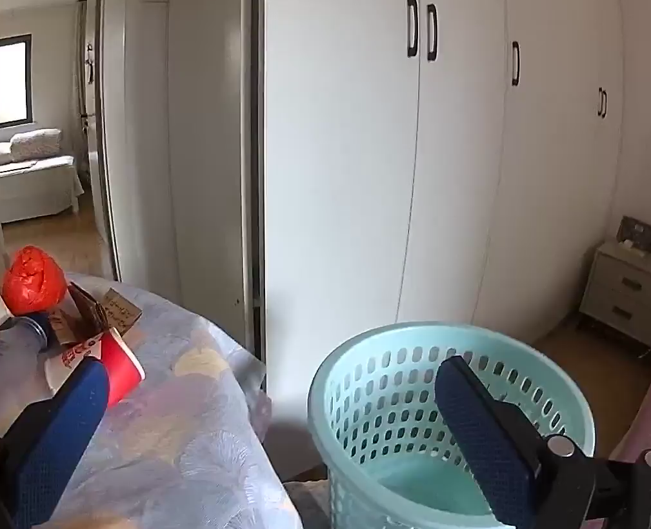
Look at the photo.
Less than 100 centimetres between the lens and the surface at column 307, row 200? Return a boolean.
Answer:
True
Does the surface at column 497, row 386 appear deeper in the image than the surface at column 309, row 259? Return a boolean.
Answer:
False
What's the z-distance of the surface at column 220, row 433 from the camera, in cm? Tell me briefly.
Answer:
I'd estimate 26.0 centimetres.
